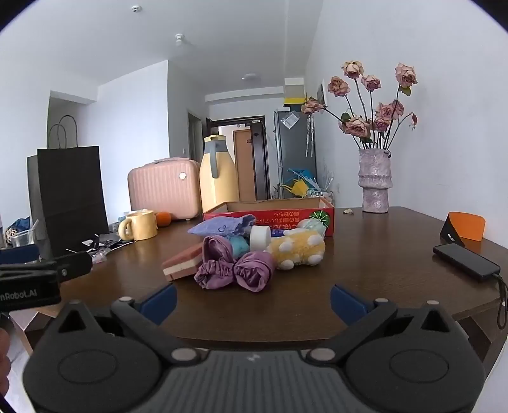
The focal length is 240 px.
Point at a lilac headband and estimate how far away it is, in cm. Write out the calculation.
Location: (253, 271)
Edges: (202, 260), (271, 276)
Apparent span = √((271 - 202)² + (276 - 260)²) = 71 px
Actual span ≈ 10.3 cm
Depth = focal length × actual span / apparent span = 240 × 10.3 / 71 = 34.8 cm
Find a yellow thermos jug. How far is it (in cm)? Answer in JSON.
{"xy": [217, 171], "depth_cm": 77.7}
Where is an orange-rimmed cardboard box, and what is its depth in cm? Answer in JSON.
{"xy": [277, 214], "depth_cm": 56.4}
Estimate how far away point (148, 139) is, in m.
2.857
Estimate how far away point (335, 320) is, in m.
0.244
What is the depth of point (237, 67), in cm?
317.7
